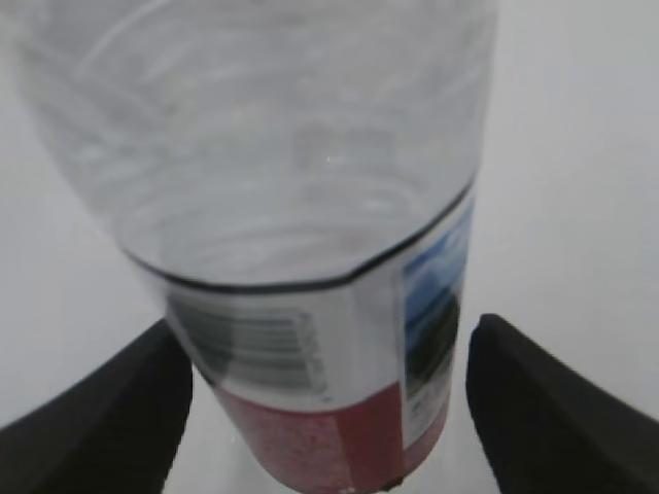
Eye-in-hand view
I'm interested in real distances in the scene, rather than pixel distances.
**How much is the distance from pixel (602, 297) to pixel (405, 183)? Tell me briefly.**
approx 9.9 cm

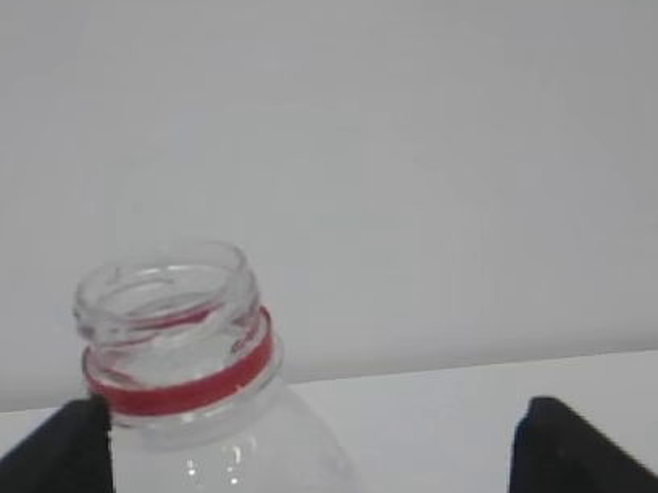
**How much is the distance from pixel (400, 356) to pixel (500, 216)? Tell me briefly.**
approx 10.8 cm

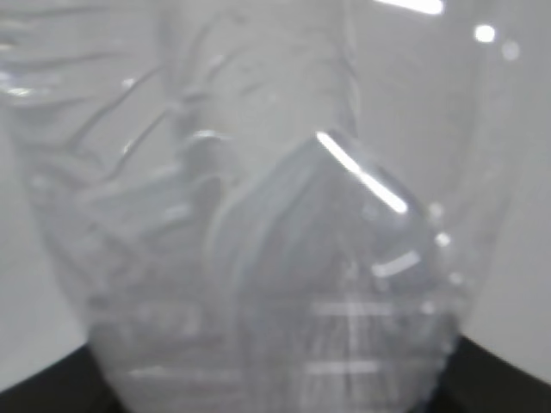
**How much is the distance from pixel (7, 254) to pixel (32, 337)? Tell me briefly.**
approx 6.0 cm

